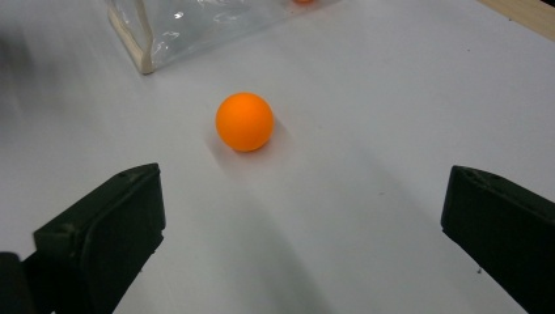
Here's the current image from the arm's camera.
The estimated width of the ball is 4 cm.
